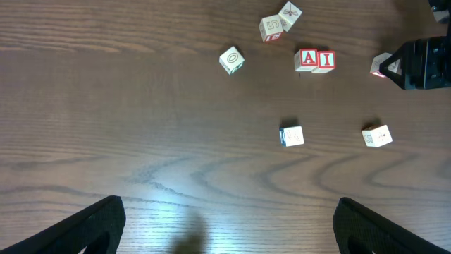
fingertips to the block near (230, 58), full move in tool frame pls
Answer:
Right: 0.006 m / up: 0.008 m / forward: 0.314 m
With a tolerance of 0.04 m, is the gripper pointed at the cube near (271, 30)?
A: No
B: Yes
Answer:
A
How far must the end effector move forward until its tips are level with the cube near (271, 30)?
A: 1.726 m
B: 0.584 m
C: 0.340 m
D: 1.004 m
Answer:
C
